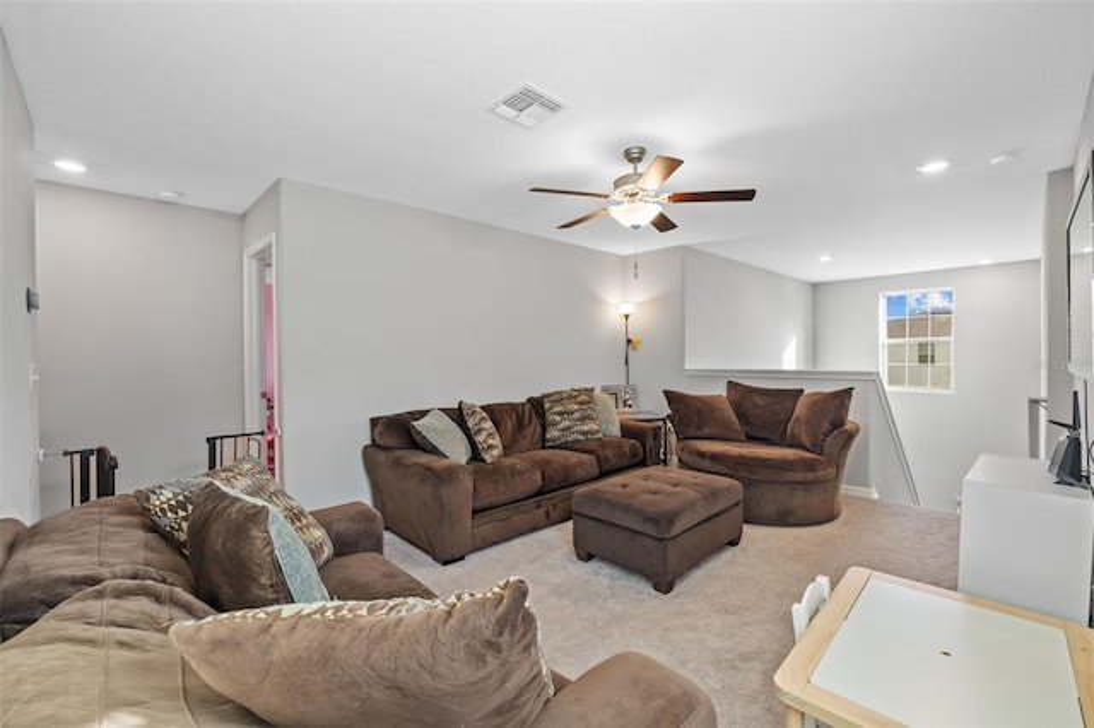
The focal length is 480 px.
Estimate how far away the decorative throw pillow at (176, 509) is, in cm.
148.4
